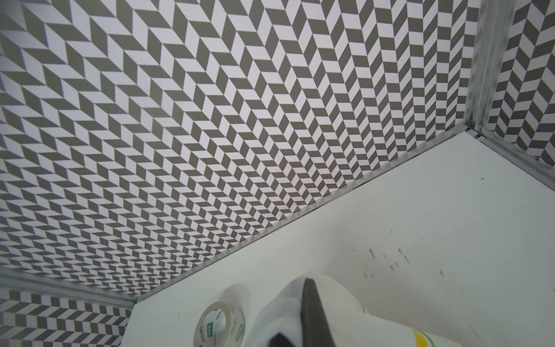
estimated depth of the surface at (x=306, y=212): 0.529 metres
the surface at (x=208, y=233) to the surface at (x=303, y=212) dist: 0.269 metres
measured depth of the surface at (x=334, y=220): 0.474 metres
